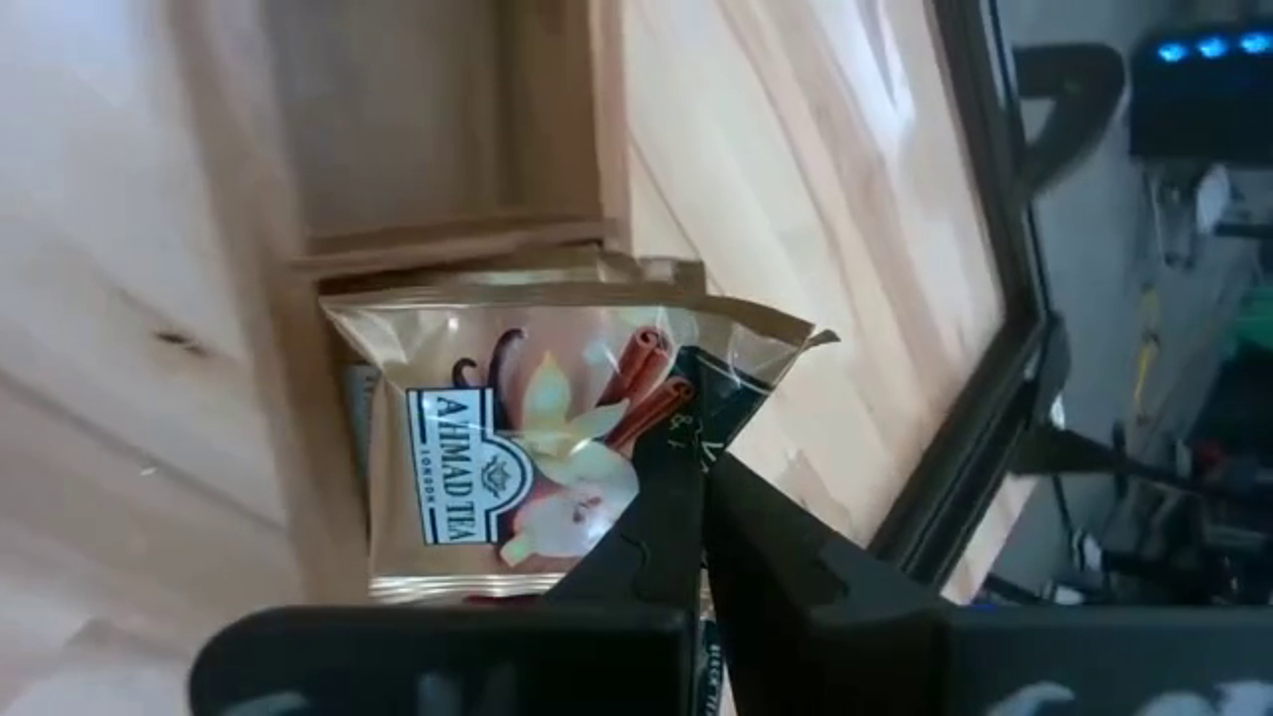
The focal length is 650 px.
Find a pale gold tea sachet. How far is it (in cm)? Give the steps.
Location: (506, 448)
Opposite edges: (368, 453), (766, 396)
Apparent size = √((766 − 368)² + (453 − 396)²) = 402 px
Actual size ≈ 6.5 cm
Depth = focal length × actual size / apparent size = 650 × 6.5 / 402 = 10.5 cm
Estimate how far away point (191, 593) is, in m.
0.154
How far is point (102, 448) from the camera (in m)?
0.137
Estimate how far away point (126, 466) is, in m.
0.140
